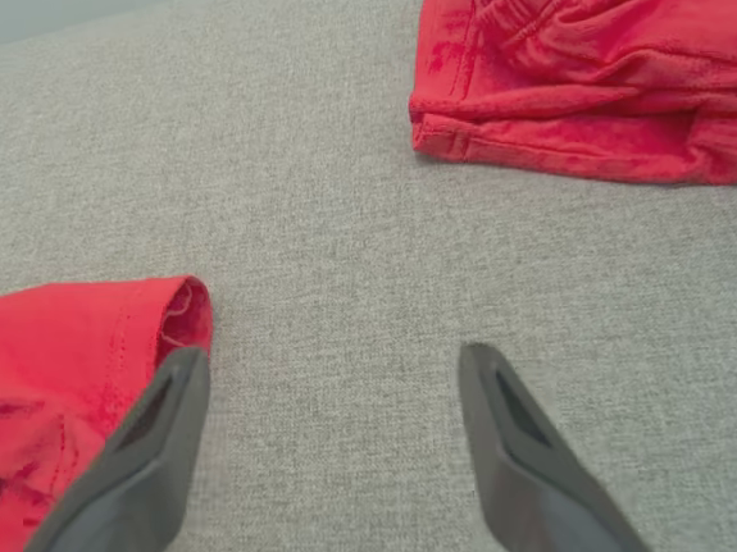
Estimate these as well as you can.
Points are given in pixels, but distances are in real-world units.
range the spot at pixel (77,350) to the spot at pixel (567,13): 181 mm
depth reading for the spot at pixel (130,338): 174 mm
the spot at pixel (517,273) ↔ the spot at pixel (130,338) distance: 114 mm
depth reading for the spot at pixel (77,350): 177 mm
